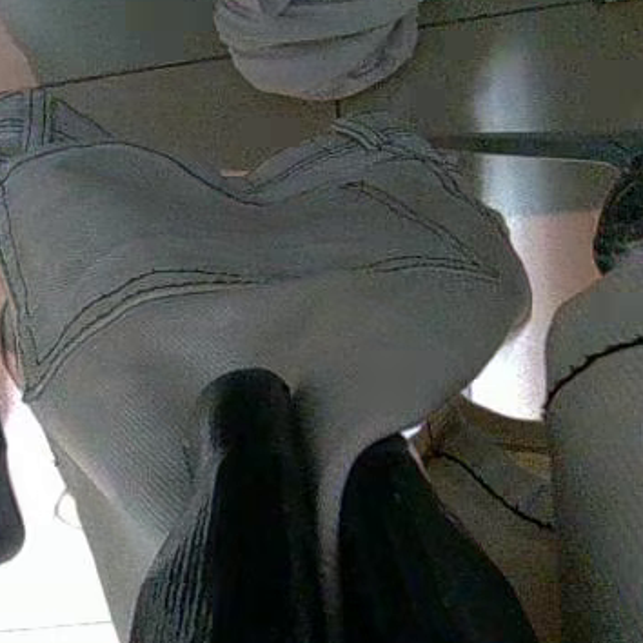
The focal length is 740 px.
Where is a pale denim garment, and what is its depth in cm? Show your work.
Location: (316, 20)
Opposite edges: (215, 21), (416, 21)
Size in pixels = 416 − 215 = 201 px
Actual size ≈ 16.5 cm
Depth = focal length × actual size ÷ size in pixels = 740 × 16.5 ÷ 201 = 60.7 cm
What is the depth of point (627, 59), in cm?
60.2
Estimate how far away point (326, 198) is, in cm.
17.9
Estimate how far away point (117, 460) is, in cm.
11.8
